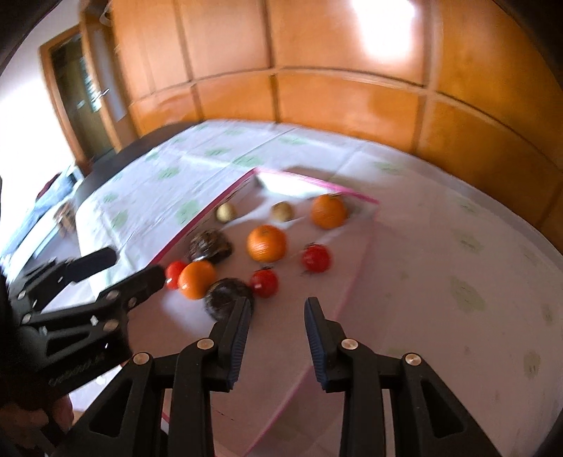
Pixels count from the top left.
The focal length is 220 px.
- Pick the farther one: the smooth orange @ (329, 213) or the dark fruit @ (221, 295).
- the smooth orange
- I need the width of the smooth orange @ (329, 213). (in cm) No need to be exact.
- roughly 4 cm
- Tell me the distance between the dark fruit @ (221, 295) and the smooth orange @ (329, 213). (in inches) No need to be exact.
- roughly 6 in
